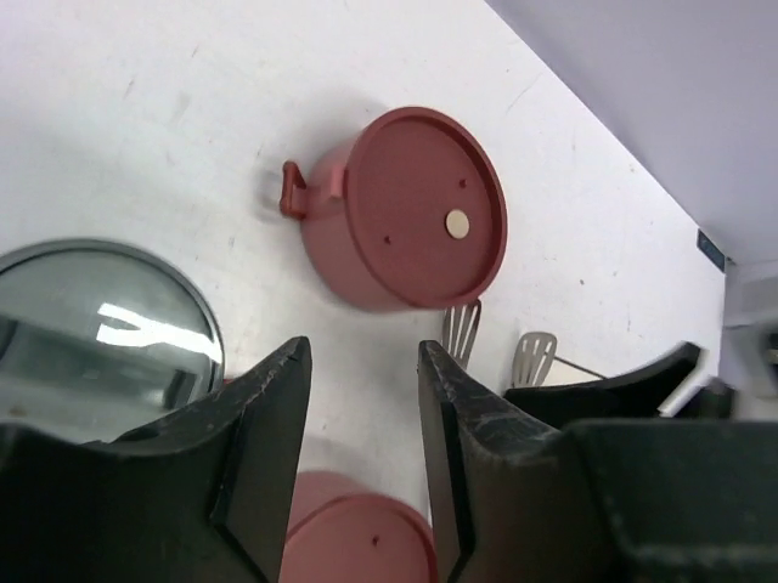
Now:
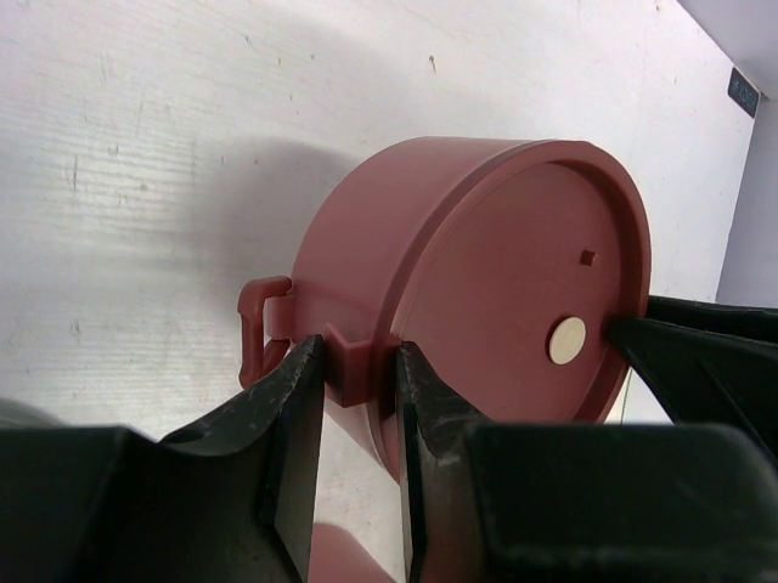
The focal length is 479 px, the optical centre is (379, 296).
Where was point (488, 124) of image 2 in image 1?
[510, 206]
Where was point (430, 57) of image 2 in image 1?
hidden
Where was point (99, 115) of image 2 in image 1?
[279, 125]
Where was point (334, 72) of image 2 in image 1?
hidden
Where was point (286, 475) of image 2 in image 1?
on the gripper
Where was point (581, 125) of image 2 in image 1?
[579, 230]
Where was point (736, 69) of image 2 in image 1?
[701, 231]
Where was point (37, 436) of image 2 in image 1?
on the gripper
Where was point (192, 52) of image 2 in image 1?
[335, 109]
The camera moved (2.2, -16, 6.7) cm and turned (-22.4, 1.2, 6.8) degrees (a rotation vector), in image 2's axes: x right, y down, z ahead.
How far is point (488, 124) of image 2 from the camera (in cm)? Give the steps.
Match in image 1: (510, 206)
Lens distortion: small
With the camera's turn undone = (510, 206) rotated by (22.4, -1.2, -6.8) degrees = (496, -32)
Disparity in y = -32 - 124 = -156 px
Pixels from centre = -32 - 296 = -328 px
Depth = (focal length * move down - pixels from centre * move ahead) / disparity = (479 * (-16) - (-328) * 6.7) / (-156) = (-7664 - (-2197.6)) / (-156) = -5466.4 / (-156) = 35.0 cm
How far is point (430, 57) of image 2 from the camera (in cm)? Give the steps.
Match in image 1: hidden, so can't triangulate
Estimated depth: about 31.0 cm
